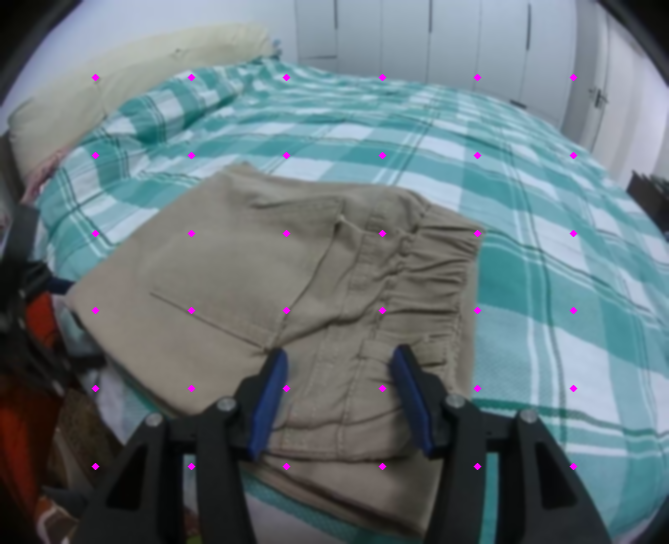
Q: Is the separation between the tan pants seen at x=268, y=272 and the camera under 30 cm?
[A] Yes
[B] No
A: A
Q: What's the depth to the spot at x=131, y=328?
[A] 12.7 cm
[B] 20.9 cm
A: A
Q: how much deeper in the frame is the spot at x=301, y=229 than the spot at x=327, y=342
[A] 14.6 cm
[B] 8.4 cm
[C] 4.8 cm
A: C
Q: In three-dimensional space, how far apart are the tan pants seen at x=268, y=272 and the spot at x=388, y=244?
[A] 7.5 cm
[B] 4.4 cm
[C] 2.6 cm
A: A
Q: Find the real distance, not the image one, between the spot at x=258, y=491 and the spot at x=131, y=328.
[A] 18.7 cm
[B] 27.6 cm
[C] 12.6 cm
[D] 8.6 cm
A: C
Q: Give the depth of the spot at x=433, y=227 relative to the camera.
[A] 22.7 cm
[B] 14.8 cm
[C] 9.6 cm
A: B
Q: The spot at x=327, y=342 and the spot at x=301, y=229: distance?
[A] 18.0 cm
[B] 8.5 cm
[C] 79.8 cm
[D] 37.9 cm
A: B
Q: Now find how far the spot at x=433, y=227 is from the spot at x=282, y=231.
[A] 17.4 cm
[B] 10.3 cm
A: B
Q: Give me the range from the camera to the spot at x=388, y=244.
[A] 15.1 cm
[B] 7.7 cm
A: A
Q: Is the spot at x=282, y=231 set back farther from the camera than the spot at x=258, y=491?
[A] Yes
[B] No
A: A
